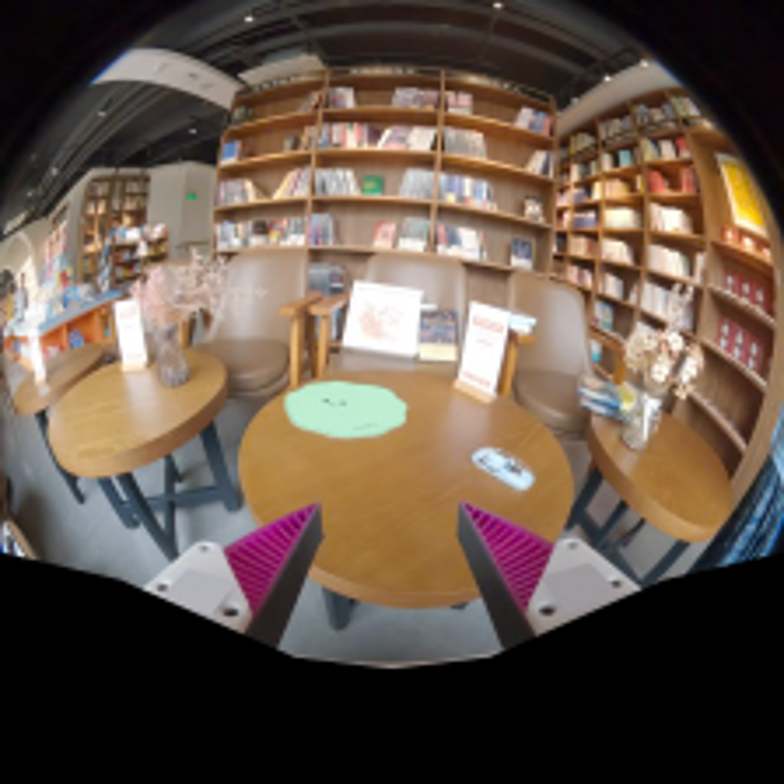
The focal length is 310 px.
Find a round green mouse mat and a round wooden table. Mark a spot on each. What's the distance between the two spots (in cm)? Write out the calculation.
Round green mouse mat: pixel (344, 411), depth ≈ 61.2 cm
Round wooden table: pixel (393, 498), depth ≈ 41.4 cm
Gap across the image ≈ 14.8 cm
Depth gap = 61.2 - 41.4 = 19.8 cm
Total distance = √(gap across the image² + depth gap²) = √(14.8² + 19.8²) = 24.7 cm
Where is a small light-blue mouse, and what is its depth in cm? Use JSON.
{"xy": [505, 467], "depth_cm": 46.9}
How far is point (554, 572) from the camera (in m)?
0.078
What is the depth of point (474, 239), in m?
1.911
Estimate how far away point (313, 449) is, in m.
0.494
